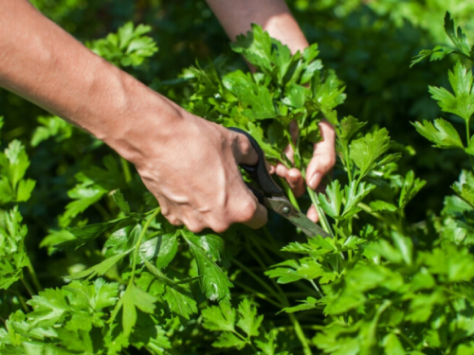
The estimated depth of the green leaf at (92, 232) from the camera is 60.1cm.
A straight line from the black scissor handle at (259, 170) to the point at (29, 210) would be 33.4cm long.
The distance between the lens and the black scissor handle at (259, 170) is 62.7cm.
